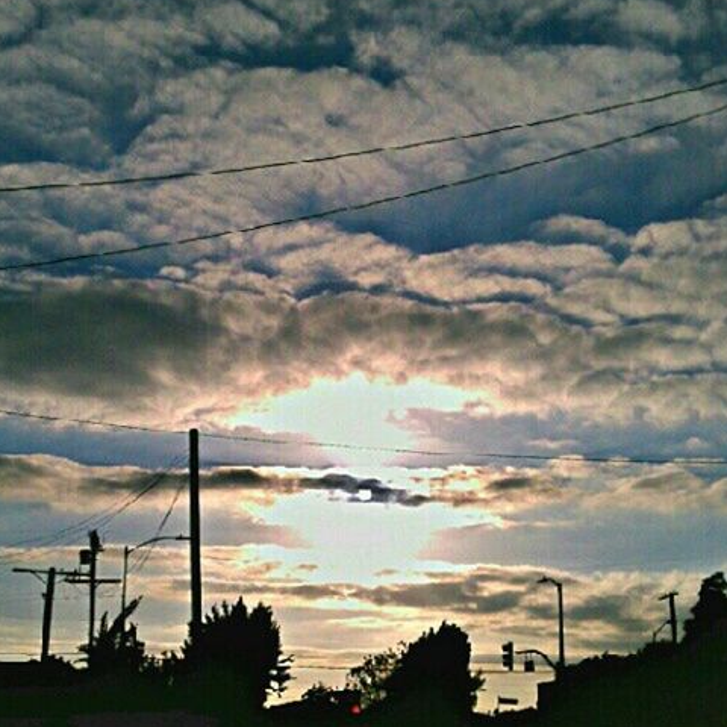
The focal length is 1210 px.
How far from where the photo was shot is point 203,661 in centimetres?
4097

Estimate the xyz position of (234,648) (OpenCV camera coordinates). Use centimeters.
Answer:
(-604, 1330, 5673)

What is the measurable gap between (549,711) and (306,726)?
48.8 feet

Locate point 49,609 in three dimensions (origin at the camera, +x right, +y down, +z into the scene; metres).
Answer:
(-18.87, 14.76, 72.71)

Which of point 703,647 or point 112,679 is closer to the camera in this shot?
point 703,647

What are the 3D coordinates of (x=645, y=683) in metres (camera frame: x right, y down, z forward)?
(9.90, 11.23, 43.08)

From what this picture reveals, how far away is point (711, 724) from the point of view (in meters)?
34.9

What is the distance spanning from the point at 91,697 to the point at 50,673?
9.60m

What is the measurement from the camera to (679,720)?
3806 cm

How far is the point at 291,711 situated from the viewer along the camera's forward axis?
75.9 m

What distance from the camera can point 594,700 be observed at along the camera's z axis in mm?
52590

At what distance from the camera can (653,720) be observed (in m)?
40.1

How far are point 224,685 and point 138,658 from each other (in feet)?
40.7

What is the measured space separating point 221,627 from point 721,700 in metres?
28.8

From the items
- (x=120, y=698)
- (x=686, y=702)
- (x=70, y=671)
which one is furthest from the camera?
(x=70, y=671)

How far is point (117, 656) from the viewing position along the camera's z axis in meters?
58.8

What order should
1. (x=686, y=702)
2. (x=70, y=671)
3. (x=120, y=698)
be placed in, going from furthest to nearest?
(x=70, y=671), (x=120, y=698), (x=686, y=702)

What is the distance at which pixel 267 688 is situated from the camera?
58080 millimetres

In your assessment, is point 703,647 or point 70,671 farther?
point 70,671

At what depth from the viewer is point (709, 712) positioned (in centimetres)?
3535

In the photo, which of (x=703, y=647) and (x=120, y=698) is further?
(x=120, y=698)

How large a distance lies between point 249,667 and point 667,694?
74.3 feet

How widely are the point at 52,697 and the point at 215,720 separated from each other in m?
11.0
